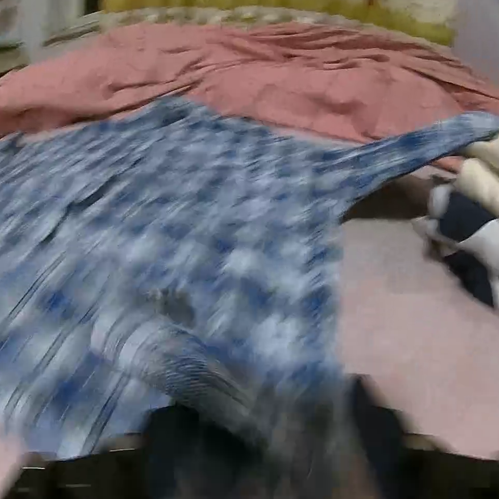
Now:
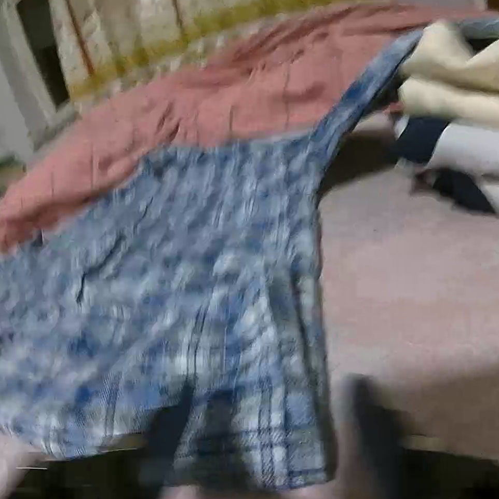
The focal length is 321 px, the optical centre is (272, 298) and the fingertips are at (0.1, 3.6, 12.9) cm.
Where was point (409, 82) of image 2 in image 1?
[472, 163]
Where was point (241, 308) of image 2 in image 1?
[255, 320]
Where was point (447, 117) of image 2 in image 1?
[493, 212]
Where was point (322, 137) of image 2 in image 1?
[364, 166]
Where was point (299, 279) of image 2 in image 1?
[326, 314]
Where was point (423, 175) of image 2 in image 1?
[439, 244]
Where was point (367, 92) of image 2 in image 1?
[427, 148]
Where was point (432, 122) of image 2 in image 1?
[477, 210]
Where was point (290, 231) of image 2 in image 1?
[312, 251]
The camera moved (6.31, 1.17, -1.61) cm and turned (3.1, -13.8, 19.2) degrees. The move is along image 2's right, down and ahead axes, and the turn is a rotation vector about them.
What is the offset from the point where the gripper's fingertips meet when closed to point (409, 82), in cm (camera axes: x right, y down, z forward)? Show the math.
Match in image 1: (472, 163)
Lens distortion: noticeable, but triangulation still works here
Without the rotation = (472, 163) rotated by (-3.1, 13.8, -19.2) degrees = (523, 80)
Parallax in x = 523 − 409 = 114 px
Pixels from centre = 523 − 272 = 251 px
Depth = (focal length × move right − pixels from centre × move ahead) / parallax = (321 × 6.31 − 251 × (-1.61)) / 114 = (2025.51 − (-404.11)) / 114 = 2429.62 / 114 = 21.3 cm
Right of the camera ≈ 12.0 cm
Down from the camera ≈ -18.8 cm
From the fingertips = (right, down, depth) − fingertips = (12.0, -18.8, 21.3) − (0.1, 3.6, 12.9) = (11.9, -22.4, 8.4) cm
Would the fingertips close on that exact spot? no
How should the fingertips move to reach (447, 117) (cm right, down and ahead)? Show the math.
Match in image 1: (493, 212)
Lens distortion: noticeable, but triangulation still works here
Without the rotation = (493, 212) rotated by (-3.1, 13.8, -19.2) degrees = (573, 119)
Parallax in x = 573 − 447 = 126 px
Pixels from centre = 573 − 272 = 301 px
Depth = (focal length × move right − pixels from centre × move ahead) / parallax = (321 × 6.31 − 301 × (-1.61)) / 126 = (2025.51 − (-484.61)) / 126 = 2510.12 / 126 = 19.9 cm
Right of the camera ≈ 14.0 cm
Down from the camera ≈ -14.5 cm
From the fingertips = (right, down, depth) − fingertips = (14.0, -14.5, 19.9) − (0.1, 3.6, 12.9) = (13.9, -18.1, 7.0) cm
Would the fingertips close on that exact spot? no
